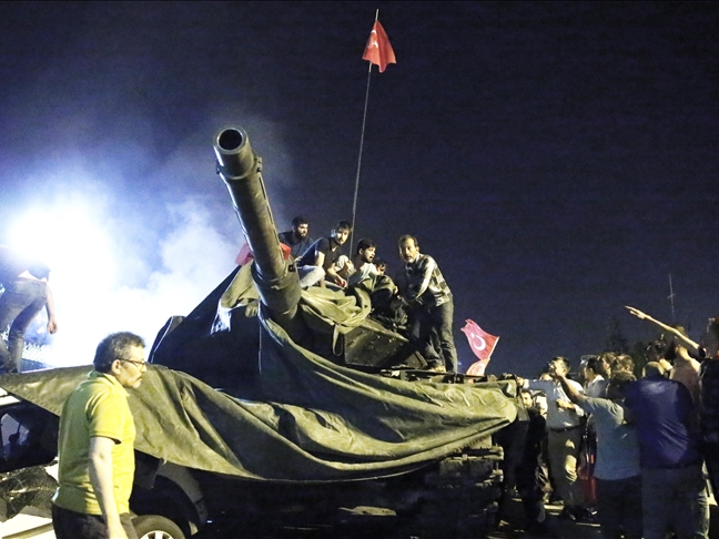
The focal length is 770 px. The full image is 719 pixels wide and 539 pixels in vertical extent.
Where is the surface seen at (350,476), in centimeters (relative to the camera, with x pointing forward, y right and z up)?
(627, -8, -168)

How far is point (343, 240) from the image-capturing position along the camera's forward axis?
993 cm

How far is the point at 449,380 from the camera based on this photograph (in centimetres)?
742

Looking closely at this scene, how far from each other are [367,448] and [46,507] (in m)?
2.49

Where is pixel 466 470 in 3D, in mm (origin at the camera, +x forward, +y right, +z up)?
(6548, 904, -1702)

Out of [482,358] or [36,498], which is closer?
[36,498]

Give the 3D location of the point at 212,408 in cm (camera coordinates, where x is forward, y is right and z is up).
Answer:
(621, -119, -112)

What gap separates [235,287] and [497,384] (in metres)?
2.74

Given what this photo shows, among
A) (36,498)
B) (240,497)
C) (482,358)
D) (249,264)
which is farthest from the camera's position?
(482,358)

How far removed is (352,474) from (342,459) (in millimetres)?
140

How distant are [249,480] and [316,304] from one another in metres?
1.87

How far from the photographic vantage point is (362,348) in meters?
7.49

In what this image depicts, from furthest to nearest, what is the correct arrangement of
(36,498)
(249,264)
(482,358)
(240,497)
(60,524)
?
1. (482,358)
2. (249,264)
3. (240,497)
4. (36,498)
5. (60,524)

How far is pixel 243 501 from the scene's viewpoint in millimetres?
6504

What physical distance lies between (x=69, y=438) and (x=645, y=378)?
184 inches

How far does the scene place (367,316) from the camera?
8183 mm

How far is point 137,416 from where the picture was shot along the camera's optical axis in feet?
19.0

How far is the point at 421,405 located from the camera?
6.61 metres

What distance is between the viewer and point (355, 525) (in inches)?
271

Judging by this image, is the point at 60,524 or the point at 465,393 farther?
the point at 465,393

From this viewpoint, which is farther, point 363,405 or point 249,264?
point 249,264

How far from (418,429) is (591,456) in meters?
4.72

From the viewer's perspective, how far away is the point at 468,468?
6541 mm
